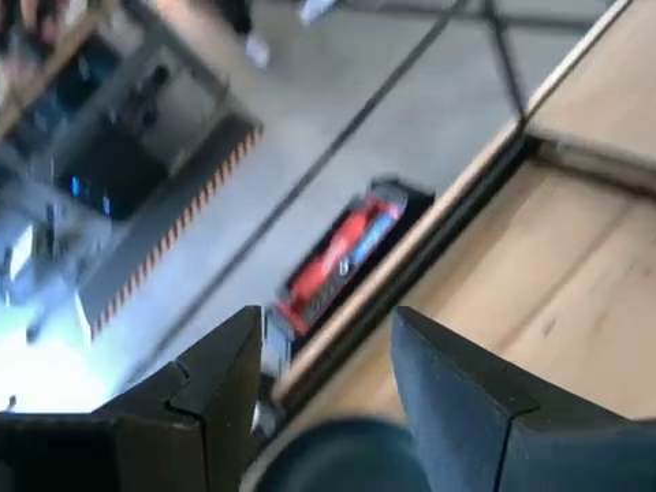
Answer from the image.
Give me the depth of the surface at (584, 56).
0.38m
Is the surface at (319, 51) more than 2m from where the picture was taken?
yes
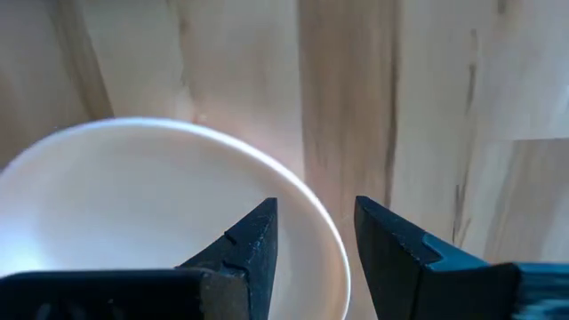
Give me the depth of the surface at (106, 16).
0.12m
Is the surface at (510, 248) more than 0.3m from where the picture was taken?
no
